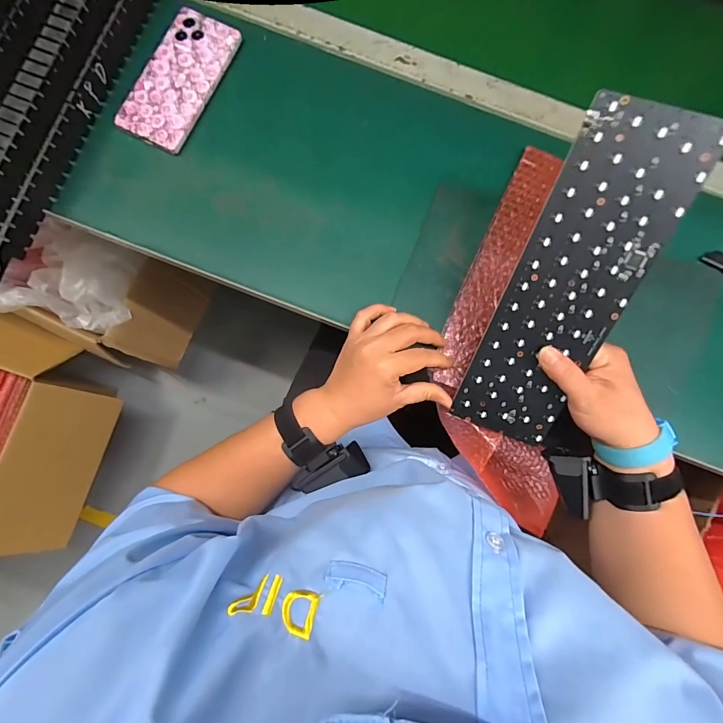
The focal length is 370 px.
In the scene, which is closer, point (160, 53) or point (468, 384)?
point (468, 384)

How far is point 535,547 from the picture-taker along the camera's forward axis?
0.26 meters

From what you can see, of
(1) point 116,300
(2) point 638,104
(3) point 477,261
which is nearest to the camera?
(2) point 638,104

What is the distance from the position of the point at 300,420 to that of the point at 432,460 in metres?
0.17

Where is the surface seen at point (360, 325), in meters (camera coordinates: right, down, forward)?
(-0.002, -0.036, 0.385)

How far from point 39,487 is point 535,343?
109.0 cm

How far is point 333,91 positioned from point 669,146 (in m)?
0.34

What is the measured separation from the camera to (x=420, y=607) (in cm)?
19.7

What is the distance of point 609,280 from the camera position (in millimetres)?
310

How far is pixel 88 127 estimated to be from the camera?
0.41 metres

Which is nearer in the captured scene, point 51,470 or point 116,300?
point 116,300

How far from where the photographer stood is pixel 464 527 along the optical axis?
247 mm

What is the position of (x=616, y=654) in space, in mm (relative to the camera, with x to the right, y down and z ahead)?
(143, 165, 209)

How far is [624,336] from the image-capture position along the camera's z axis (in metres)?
0.45

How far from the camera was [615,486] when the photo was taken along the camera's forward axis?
0.35 metres

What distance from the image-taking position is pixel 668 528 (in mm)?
331

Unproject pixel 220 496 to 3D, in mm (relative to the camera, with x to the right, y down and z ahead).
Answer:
(-141, 134, 361)

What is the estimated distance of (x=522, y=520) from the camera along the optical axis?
496mm

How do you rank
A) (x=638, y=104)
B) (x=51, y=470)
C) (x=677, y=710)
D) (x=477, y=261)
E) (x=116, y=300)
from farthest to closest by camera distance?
(x=51, y=470) > (x=116, y=300) > (x=477, y=261) > (x=638, y=104) > (x=677, y=710)

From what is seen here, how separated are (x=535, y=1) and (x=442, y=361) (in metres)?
0.86

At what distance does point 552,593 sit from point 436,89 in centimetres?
50.9

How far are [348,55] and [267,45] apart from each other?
0.10 m

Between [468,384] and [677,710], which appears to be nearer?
[677,710]
